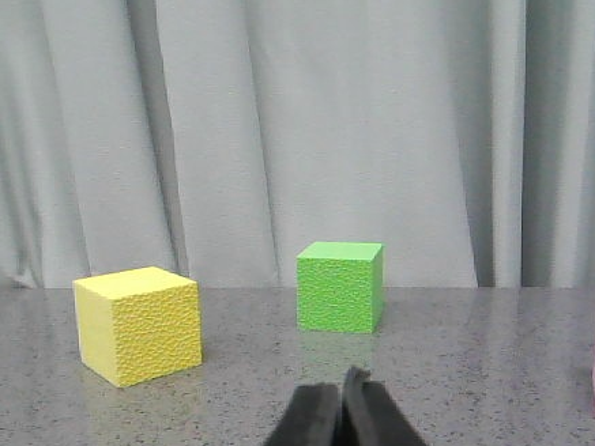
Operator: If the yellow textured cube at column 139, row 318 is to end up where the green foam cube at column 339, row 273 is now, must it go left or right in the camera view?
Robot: Right.
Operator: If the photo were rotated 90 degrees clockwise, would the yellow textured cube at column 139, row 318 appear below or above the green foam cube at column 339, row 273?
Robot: Above.
